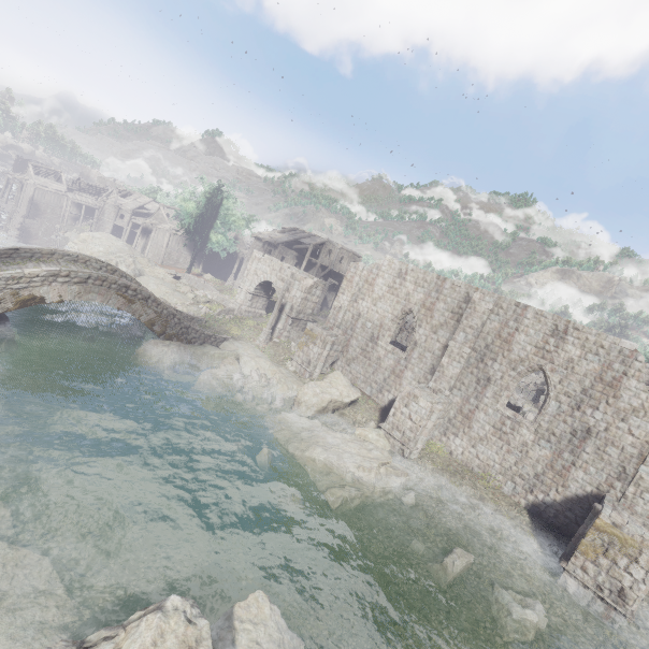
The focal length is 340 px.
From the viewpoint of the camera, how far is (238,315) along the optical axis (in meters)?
32.9

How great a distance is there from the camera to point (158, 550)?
34.5 ft

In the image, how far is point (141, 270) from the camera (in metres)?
38.4

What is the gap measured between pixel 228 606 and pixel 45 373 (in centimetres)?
1419

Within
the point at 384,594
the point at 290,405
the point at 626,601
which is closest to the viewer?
the point at 384,594

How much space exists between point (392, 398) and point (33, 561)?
1931cm

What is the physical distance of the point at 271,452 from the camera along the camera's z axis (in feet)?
53.4

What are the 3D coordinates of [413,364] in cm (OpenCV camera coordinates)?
(592, 270, 2315)

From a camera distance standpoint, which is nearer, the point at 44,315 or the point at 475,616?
the point at 475,616

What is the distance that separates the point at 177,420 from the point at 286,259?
2865cm

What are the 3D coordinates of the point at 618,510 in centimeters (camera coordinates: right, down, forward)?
(1247, 792, 1485)

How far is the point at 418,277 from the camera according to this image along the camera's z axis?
933 inches

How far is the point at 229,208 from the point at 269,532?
41805 millimetres

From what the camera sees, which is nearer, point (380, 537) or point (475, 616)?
point (475, 616)

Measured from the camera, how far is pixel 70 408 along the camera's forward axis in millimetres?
15024

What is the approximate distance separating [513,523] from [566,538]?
8.52ft

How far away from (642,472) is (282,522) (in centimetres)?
1600

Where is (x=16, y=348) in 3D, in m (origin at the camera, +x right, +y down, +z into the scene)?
(-15.82, 1.24, 17.35)

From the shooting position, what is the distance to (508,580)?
1388cm

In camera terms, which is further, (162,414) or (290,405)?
(290,405)

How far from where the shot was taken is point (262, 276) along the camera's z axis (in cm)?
3189

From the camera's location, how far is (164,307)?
21975 millimetres

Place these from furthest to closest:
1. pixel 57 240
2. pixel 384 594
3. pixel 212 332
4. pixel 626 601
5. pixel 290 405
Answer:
pixel 57 240 → pixel 212 332 → pixel 290 405 → pixel 626 601 → pixel 384 594
